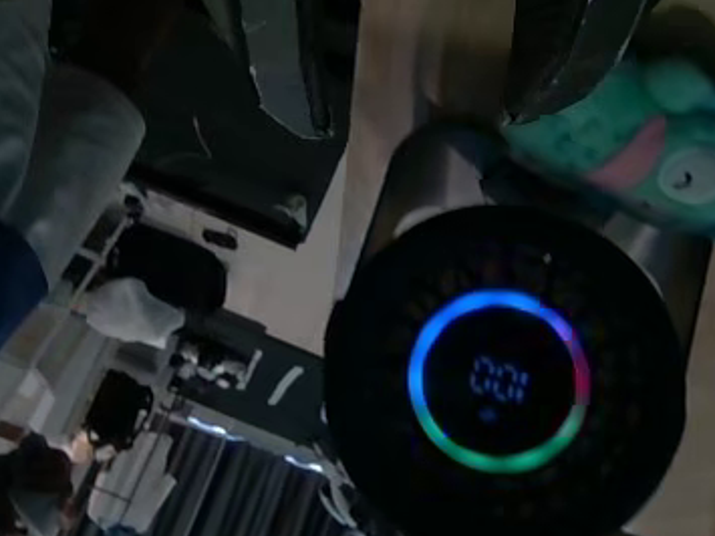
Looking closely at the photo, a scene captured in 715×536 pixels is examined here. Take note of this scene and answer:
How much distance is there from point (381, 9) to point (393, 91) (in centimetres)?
5.2

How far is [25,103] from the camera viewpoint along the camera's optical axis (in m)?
0.836

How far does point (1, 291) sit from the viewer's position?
2.713 feet

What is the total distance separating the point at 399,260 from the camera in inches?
11.73

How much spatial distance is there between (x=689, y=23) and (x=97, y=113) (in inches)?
31.59

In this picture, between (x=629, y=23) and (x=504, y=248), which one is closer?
(x=629, y=23)

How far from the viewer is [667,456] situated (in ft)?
0.992

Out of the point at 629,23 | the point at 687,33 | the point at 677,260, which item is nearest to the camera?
the point at 629,23

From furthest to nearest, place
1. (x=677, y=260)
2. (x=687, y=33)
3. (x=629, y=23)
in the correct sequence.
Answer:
(x=677, y=260), (x=687, y=33), (x=629, y=23)

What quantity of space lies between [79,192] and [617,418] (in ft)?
2.486

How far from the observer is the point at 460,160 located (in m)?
0.329

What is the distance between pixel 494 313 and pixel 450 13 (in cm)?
11.3

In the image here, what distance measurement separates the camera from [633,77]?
265mm

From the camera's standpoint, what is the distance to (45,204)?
88.3 centimetres

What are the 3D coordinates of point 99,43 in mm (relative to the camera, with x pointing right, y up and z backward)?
(-327, 285, -1001)

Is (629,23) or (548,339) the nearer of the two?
(629,23)

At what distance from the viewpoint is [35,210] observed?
87.5 cm

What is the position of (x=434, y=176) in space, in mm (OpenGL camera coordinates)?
(31, 38, -330)

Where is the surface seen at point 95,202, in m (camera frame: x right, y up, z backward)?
(-0.310, 0.078, -0.946)

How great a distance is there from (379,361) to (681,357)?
0.367ft

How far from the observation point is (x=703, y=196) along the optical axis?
0.286 metres

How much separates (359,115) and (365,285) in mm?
109

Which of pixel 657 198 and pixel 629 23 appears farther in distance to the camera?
pixel 657 198
